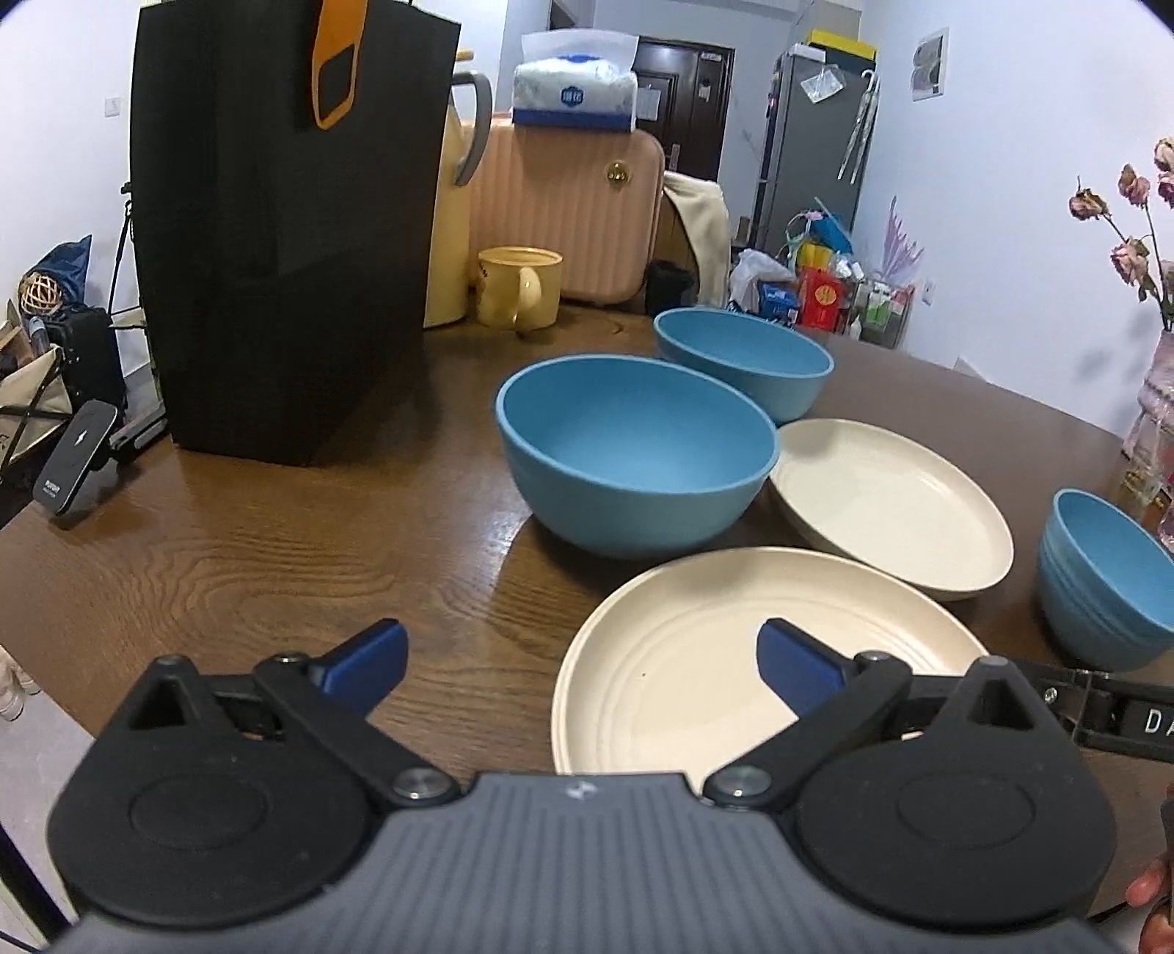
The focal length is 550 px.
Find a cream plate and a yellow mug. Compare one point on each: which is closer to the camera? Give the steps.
Cream plate: at (704, 660), depth: about 23.7 cm
Yellow mug: at (517, 287), depth: about 55.7 cm
Comparison: 23.7 < 55.7
Closer to the camera: cream plate
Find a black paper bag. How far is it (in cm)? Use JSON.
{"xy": [287, 219], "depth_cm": 25.8}
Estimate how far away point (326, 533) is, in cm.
29.1
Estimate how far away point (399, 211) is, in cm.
39.5
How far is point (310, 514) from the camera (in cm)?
30.1
